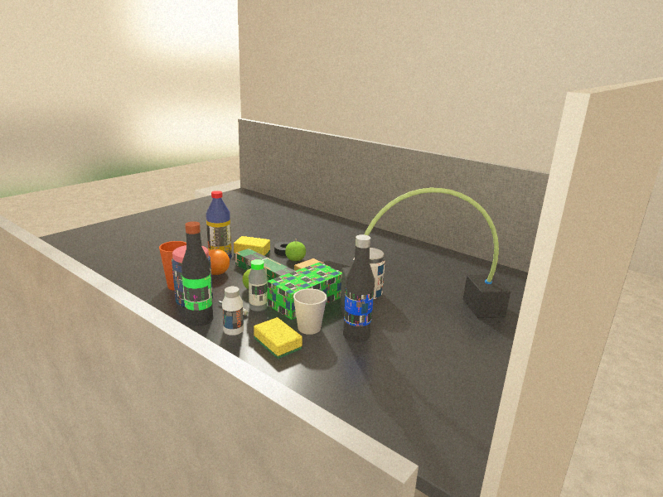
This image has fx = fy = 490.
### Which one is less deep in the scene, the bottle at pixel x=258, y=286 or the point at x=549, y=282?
the point at x=549, y=282

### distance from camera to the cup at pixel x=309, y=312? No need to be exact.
1038 millimetres

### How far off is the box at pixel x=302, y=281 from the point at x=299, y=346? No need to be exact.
196 millimetres

